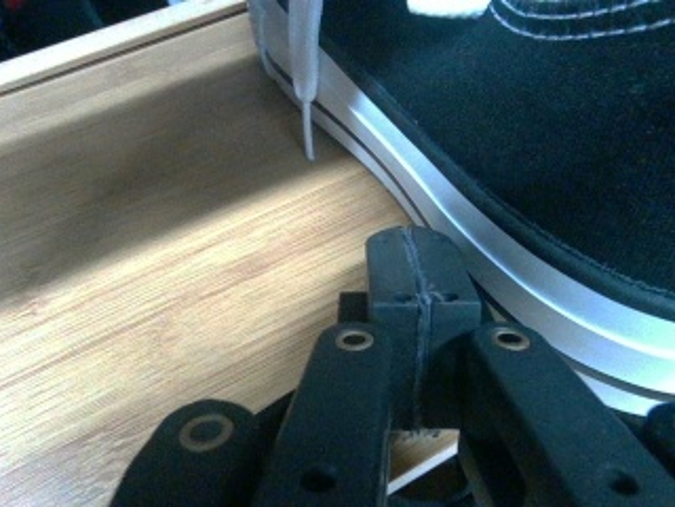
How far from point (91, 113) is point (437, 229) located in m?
0.150

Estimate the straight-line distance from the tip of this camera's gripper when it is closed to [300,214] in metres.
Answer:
0.039

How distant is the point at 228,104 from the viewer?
0.561 feet

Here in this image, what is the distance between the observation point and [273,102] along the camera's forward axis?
0.168 meters

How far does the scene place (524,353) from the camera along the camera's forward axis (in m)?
0.066

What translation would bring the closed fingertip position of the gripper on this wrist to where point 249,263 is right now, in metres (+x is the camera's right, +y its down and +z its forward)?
(-0.040, -0.004, 0.014)

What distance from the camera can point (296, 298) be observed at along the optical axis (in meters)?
0.117

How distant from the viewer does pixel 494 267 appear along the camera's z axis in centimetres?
8.6

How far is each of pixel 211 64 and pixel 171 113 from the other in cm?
3.1

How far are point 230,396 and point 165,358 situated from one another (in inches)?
0.81

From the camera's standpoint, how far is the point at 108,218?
0.144m

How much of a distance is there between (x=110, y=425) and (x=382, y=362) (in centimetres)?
7.3

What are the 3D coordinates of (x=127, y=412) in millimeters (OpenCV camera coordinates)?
(-47, 36, 105)

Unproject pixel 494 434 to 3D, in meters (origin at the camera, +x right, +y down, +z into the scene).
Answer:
(0.022, 0.026, 0.063)

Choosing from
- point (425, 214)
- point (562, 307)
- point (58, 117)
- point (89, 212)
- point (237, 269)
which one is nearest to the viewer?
point (562, 307)

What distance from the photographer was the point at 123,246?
13.6 cm

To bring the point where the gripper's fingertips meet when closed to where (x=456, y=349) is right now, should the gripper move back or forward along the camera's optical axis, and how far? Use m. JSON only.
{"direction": "back", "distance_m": 0.036}

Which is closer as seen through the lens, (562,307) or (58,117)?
(562,307)

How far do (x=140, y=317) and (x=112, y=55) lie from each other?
5.46 inches

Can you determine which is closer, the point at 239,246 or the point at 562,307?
the point at 562,307

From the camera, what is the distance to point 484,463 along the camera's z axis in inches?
2.59

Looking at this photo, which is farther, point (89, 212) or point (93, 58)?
point (93, 58)

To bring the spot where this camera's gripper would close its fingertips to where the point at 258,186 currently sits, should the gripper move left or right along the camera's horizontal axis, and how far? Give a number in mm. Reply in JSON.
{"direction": "left", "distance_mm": 41}

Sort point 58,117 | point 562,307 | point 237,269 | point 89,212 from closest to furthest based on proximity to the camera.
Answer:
point 562,307 → point 237,269 → point 89,212 → point 58,117

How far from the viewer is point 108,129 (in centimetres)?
17.2

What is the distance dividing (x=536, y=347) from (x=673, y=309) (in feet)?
0.074

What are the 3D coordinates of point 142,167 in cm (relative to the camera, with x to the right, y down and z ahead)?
(-6.5, -2.9, 15.6)
